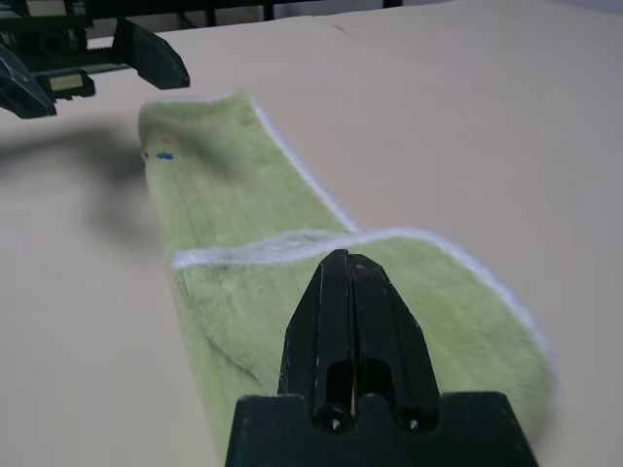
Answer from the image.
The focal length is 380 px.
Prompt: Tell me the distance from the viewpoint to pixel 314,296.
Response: Somewhere near 10.0 centimetres.

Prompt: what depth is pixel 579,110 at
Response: About 44.3 centimetres from the camera.

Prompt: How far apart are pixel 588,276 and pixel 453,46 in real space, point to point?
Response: Approximately 46.7 centimetres.

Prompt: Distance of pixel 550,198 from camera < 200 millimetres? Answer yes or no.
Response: no

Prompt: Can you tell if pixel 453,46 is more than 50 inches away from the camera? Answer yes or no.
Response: no

